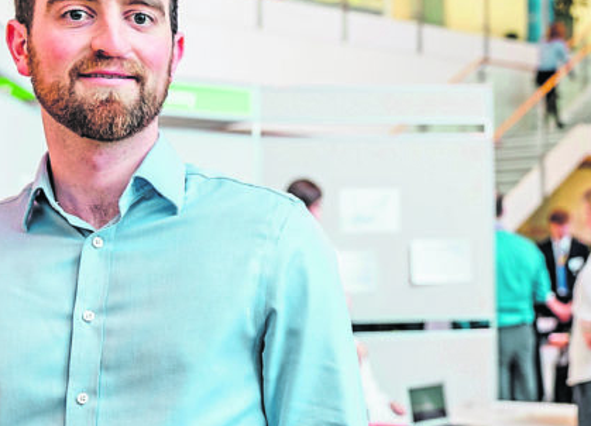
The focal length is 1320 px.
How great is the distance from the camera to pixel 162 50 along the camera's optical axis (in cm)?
152

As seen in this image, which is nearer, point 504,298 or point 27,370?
point 27,370

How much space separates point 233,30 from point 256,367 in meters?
10.0

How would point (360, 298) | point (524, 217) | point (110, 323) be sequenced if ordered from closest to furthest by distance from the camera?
1. point (110, 323)
2. point (360, 298)
3. point (524, 217)

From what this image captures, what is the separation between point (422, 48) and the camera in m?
13.2

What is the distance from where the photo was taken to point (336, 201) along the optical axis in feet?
23.5

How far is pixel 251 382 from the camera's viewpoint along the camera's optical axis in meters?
1.49

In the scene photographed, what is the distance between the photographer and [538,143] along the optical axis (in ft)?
41.2

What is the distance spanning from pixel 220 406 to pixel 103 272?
0.65 ft

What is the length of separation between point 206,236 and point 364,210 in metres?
5.70

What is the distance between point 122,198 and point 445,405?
12.2ft

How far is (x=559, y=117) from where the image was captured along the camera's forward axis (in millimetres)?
12648

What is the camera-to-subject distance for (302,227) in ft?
4.95

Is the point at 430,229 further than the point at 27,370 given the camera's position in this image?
Yes

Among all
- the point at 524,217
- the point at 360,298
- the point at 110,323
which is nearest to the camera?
the point at 110,323

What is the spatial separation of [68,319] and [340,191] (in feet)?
18.7

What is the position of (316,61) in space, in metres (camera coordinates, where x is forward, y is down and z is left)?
(11.99, -1.34, -0.19)

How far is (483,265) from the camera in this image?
7194mm

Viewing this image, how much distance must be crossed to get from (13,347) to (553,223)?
8.29m

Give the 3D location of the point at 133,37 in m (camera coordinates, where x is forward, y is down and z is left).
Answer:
(1.49, -0.19, 0.18)

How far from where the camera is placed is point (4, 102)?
18.2ft

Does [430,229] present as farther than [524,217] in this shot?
No

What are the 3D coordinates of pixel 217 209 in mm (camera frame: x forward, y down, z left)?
(1509, -3, 87)
